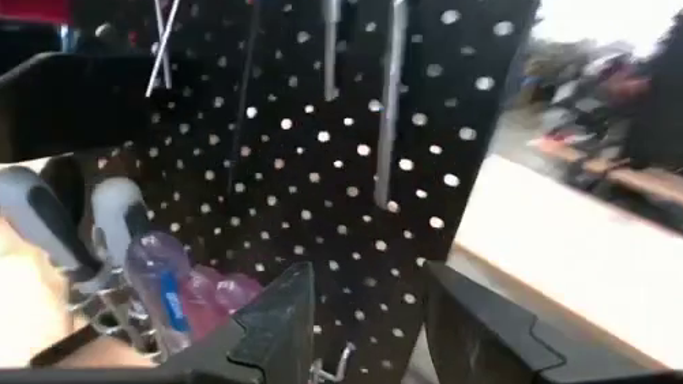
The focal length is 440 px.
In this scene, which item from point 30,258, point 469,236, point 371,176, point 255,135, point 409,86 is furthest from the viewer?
point 469,236

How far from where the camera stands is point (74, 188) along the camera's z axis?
29.2 centimetres

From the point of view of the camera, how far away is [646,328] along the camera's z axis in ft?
2.30

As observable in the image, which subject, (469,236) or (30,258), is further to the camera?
(469,236)

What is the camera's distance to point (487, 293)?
0.09 meters

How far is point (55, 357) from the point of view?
376mm

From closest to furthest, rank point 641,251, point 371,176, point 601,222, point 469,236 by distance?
1. point 371,176
2. point 469,236
3. point 641,251
4. point 601,222

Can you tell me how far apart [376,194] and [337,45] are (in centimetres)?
8.5

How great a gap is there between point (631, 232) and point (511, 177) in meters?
0.37

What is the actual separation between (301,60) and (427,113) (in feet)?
0.25

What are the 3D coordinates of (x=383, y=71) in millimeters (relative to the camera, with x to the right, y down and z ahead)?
(22, -63, 230)

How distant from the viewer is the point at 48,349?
0.38 meters

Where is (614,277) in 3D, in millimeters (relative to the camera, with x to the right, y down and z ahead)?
(532, 167, 865)

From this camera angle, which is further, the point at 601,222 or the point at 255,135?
the point at 601,222

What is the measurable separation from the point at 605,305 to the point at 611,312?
0.074 feet

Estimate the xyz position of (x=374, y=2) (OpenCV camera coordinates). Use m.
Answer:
(0.016, -0.095, 0.221)

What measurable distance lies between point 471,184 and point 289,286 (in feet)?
0.54

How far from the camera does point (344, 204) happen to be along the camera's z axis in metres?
0.27

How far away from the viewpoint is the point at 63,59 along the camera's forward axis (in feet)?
0.70

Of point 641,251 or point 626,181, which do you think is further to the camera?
point 626,181

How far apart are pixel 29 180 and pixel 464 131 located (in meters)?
0.24

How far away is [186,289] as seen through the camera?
0.658ft

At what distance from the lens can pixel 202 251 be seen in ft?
1.07
